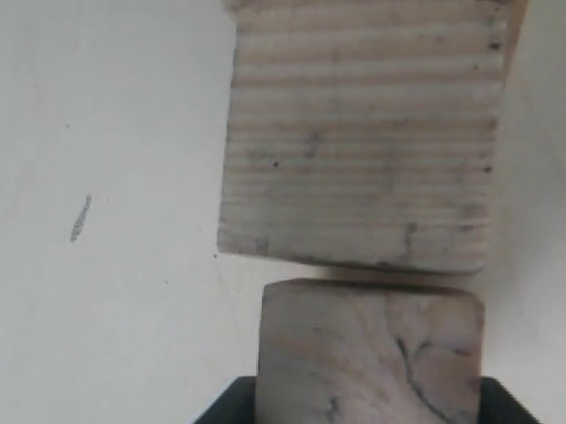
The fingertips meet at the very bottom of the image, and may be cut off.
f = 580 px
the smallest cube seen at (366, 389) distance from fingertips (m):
0.03
